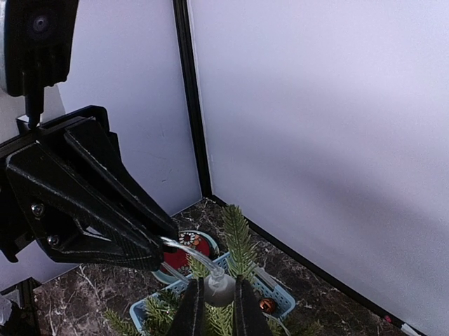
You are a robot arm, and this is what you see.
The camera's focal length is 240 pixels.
Prompt: How far am I from the small translucent bulb ornament near (219,290), measured at the fingertips?
Response: approx 1.4cm

